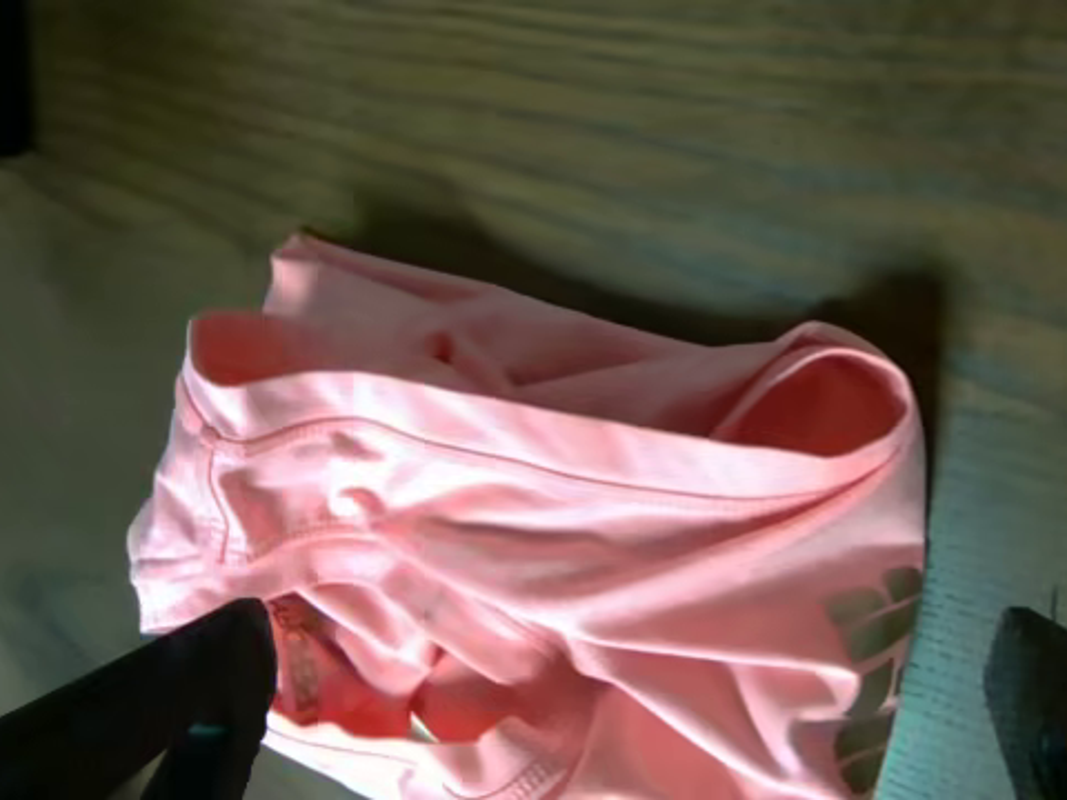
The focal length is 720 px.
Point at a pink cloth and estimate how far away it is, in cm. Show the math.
Position in the image: (561, 518)
Edge pixels: (153, 486), (912, 613)
Size in the image = √((912 − 153)² + (613 − 486)²) = 770 px
Physical size ≈ 22.1 cm
Depth = focal length × physical size ÷ size in the image = 720 × 22.1 ÷ 770 = 20.7 cm
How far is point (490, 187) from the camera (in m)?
0.23
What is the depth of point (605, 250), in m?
0.22
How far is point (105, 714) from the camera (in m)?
0.07
